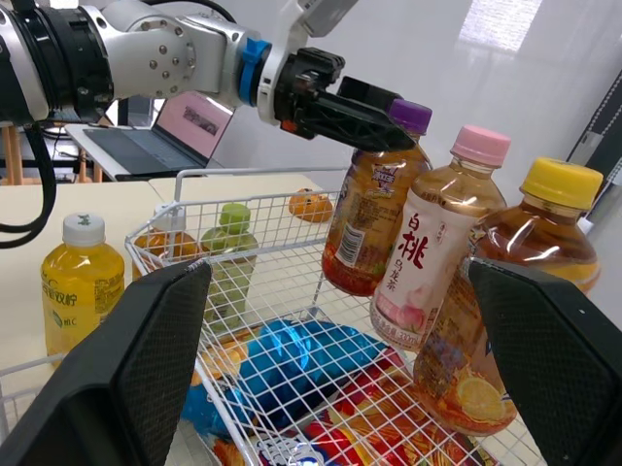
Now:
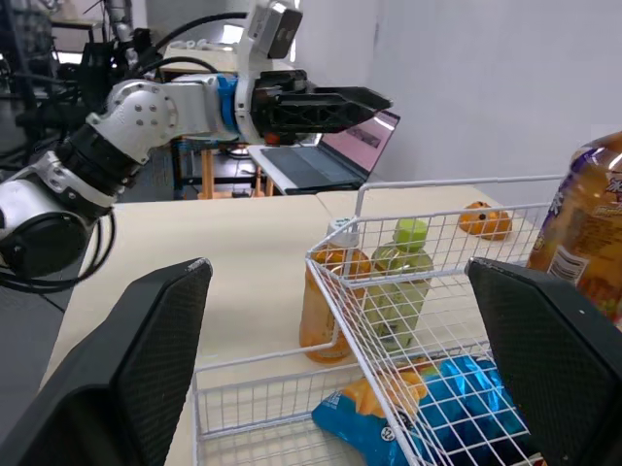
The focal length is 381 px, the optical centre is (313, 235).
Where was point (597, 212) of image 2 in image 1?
[367, 194]
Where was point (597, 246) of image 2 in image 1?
[369, 221]
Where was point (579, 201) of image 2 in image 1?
[357, 186]
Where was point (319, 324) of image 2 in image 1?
hidden
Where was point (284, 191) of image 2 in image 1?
[114, 177]
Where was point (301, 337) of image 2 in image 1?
hidden
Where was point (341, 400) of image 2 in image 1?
hidden
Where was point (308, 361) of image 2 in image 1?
hidden
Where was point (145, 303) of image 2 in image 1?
on the gripper
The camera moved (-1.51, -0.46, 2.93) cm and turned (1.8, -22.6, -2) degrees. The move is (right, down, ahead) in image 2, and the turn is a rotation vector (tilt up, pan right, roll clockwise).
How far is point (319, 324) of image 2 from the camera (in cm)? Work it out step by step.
Same point in image 1: hidden, so can't triangulate
Depth by eye ≈ 37.2 cm
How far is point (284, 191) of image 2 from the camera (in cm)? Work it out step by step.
Same point in image 1: (114, 177)
Lens distortion: small
Corrected for the turn = (114, 177) rotated by (-1.8, 22.6, 2) degrees = (282, 191)
Parallax in x = 282 - 284 = -2 px, too small to triangulate
Depth by eye ≈ 103.9 cm
